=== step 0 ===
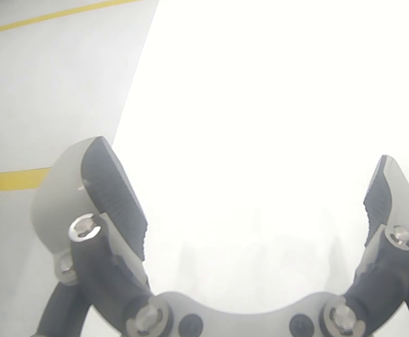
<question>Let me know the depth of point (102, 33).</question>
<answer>203.8 cm.</answer>
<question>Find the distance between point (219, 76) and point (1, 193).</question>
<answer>158.6 cm.</answer>
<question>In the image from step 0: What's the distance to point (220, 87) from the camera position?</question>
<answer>32.4 cm.</answer>
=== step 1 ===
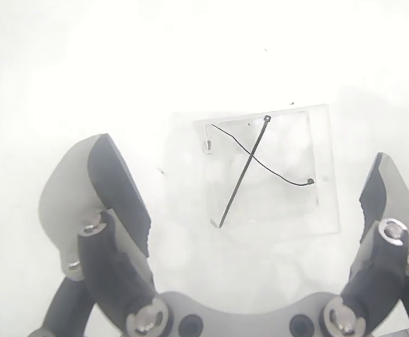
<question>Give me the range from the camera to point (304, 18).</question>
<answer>44.3 cm.</answer>
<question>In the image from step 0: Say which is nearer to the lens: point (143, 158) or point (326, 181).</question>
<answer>Point (326, 181).</answer>
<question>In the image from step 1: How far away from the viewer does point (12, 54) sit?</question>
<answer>54.3 cm.</answer>
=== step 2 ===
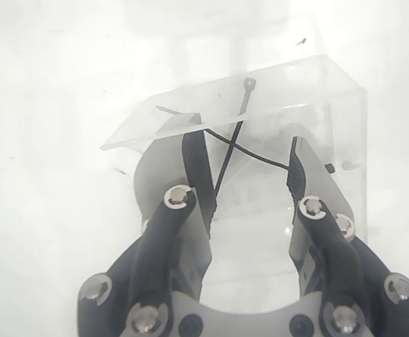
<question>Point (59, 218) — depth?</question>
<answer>22.4 cm.</answer>
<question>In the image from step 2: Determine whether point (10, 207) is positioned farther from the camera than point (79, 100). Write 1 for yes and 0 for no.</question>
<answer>1</answer>
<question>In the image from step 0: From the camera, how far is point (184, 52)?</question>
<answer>38.2 cm.</answer>
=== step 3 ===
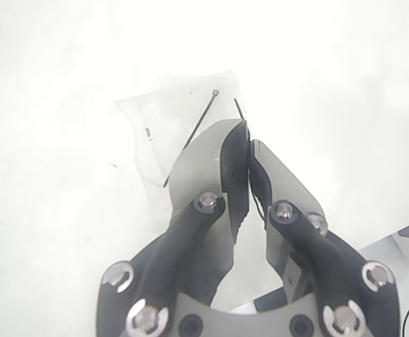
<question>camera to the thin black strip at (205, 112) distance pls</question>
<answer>23.9 cm.</answer>
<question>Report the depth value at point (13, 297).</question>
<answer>31.5 cm.</answer>
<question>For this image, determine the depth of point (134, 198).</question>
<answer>27.2 cm.</answer>
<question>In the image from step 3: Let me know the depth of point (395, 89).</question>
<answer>22.1 cm.</answer>
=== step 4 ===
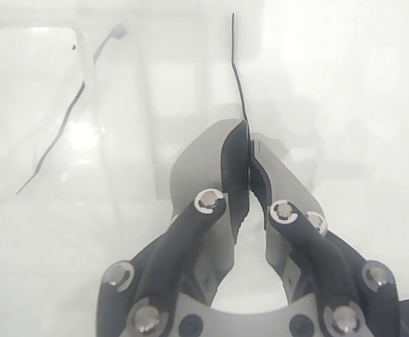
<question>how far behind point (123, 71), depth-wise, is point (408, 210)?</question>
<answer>2.9 cm.</answer>
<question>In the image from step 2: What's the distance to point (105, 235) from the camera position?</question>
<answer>22.5 cm.</answer>
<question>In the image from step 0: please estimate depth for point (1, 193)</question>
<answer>149.3 cm.</answer>
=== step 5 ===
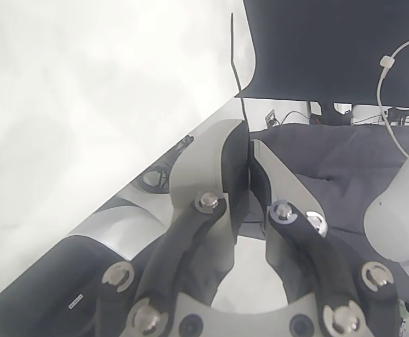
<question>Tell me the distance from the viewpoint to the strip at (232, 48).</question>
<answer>42.1 cm.</answer>
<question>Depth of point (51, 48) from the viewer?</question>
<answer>25.3 cm.</answer>
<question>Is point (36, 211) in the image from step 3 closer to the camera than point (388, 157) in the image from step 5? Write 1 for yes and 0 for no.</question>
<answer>1</answer>
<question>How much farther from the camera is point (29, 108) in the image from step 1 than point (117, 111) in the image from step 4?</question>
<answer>40.9 cm.</answer>
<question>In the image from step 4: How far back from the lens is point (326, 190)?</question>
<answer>14.8 cm.</answer>
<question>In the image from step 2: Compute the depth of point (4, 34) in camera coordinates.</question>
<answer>16.0 cm.</answer>
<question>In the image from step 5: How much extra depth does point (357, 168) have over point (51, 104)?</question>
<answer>31.9 cm.</answer>
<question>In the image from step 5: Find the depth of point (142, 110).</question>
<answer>33.1 cm.</answer>
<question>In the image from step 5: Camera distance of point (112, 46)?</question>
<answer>29.0 cm.</answer>
